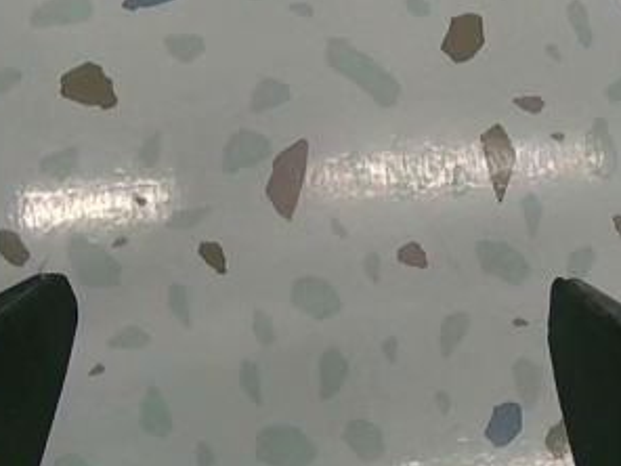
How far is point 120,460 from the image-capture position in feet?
0.907

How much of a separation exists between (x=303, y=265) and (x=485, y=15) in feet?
0.361

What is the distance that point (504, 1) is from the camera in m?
0.286

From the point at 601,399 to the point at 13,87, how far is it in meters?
0.223

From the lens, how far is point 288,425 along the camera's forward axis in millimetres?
280

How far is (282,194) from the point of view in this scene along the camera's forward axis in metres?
0.280

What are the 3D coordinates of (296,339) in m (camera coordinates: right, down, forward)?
(-0.004, 0.035, 0.280)

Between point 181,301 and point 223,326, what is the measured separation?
0.053 ft

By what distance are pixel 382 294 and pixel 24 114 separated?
135 millimetres

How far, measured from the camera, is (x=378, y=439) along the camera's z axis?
11.10 inches

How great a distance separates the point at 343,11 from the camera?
282 mm

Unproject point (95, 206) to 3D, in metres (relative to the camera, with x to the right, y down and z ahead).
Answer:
(-0.071, -0.009, 0.276)

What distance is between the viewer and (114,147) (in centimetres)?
27.7

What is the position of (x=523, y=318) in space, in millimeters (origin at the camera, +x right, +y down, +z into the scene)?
(74, 29, 285)

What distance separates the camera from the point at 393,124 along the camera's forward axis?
283 millimetres

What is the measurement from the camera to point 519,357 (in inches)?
11.23

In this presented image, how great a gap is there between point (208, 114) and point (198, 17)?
0.034 meters

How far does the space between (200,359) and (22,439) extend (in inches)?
5.87
